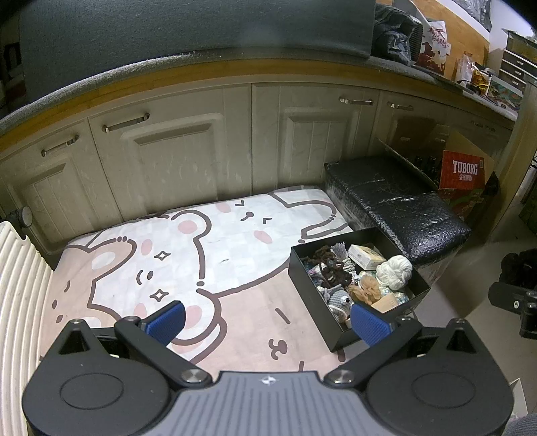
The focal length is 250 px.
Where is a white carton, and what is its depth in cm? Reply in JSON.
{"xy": [366, 257], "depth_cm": 42.6}
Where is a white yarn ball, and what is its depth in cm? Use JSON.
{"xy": [396, 271], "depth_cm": 39.5}
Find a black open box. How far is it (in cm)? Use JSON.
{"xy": [315, 295], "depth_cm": 36.8}
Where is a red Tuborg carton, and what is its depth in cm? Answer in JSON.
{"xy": [465, 178], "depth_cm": 54.9}
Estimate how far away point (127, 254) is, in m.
0.49
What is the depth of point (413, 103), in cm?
56.7
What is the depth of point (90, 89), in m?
0.30
